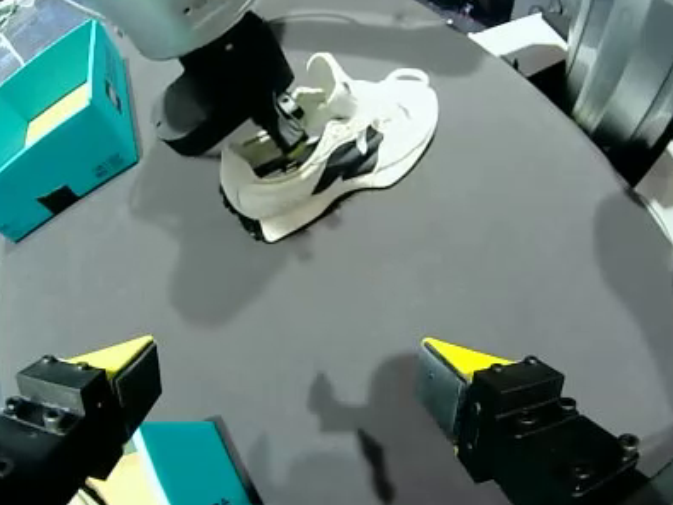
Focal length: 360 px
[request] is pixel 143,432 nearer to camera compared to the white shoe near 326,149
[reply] Yes
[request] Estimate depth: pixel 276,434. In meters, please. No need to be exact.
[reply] About 0.33 m
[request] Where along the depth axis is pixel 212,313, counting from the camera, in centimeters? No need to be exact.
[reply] About 39 cm
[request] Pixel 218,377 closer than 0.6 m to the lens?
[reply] Yes
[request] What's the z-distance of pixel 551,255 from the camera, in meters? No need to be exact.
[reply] About 0.37 m
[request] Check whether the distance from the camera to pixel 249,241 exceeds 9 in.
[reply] Yes
